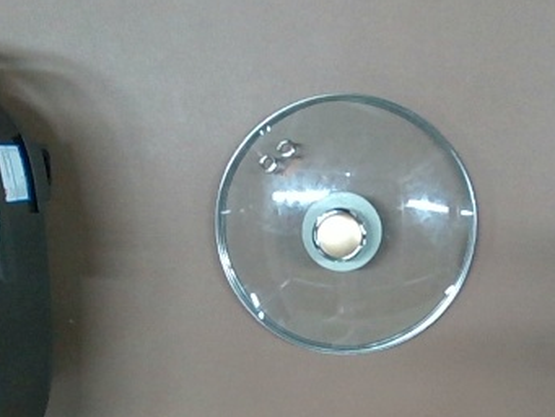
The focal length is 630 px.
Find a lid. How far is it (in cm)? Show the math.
Pixel: (347, 204)
Endpoints: (217, 223), (476, 223)
Apparent size = 476 - 217 = 259 px
True size ≈ 24.2 cm
Distance = focal length × true size / apparent size = 630 × 24.2 / 259 = 58.9 cm
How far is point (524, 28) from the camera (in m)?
0.549
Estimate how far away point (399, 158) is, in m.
0.576
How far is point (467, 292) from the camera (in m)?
0.600
